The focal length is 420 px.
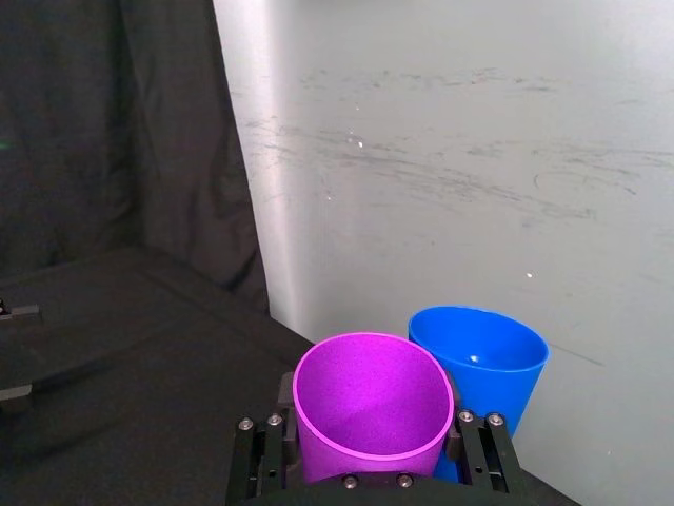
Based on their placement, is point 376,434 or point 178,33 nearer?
point 376,434

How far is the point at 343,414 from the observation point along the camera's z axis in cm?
17.1

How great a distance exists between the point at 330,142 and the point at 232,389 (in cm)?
50.8

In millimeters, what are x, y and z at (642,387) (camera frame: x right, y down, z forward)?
(372, 162, 498)

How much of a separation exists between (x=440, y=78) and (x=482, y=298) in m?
0.327

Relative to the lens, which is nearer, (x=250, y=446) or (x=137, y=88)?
(x=250, y=446)

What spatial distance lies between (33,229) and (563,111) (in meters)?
0.811

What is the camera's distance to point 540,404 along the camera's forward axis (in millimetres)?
611

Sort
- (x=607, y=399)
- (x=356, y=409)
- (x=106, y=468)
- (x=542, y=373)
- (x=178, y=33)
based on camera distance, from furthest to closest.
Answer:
1. (x=178, y=33)
2. (x=542, y=373)
3. (x=607, y=399)
4. (x=106, y=468)
5. (x=356, y=409)

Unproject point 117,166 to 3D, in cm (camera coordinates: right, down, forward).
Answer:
(-39.5, -15.8, 74.3)

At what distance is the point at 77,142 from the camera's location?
68.9 cm

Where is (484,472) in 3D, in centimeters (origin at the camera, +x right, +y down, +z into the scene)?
(4.4, 6.5, 12.3)

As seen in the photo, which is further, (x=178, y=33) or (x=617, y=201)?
(x=178, y=33)

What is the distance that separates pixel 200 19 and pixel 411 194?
1.592ft

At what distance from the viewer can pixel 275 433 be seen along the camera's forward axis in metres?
0.136

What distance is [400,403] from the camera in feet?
0.543

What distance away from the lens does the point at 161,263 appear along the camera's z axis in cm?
71.5

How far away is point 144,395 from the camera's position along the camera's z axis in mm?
415

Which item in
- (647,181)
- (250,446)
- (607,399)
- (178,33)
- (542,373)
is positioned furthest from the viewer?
(178,33)

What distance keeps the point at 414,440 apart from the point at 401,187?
1.829 feet

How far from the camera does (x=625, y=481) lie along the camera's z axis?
1.804 ft

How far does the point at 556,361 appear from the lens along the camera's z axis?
57.1 centimetres

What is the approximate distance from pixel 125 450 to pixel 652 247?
1.847ft
